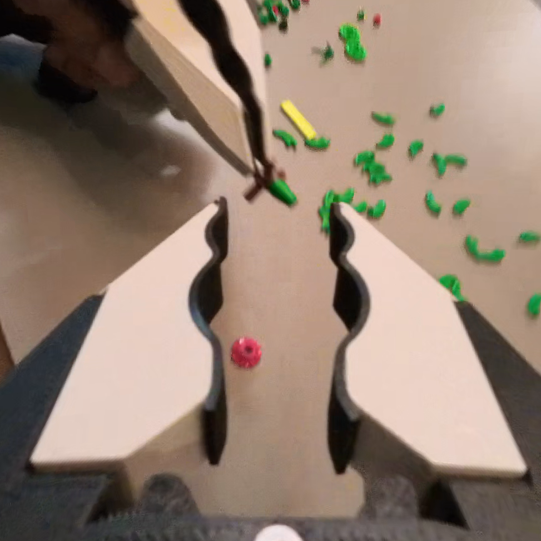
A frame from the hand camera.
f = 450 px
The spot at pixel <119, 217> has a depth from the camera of 0.234 m.
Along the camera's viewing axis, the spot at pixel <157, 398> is 0.074 m out.
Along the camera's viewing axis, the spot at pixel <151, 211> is 0.240 m out.
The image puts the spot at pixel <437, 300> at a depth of 0.092 m.
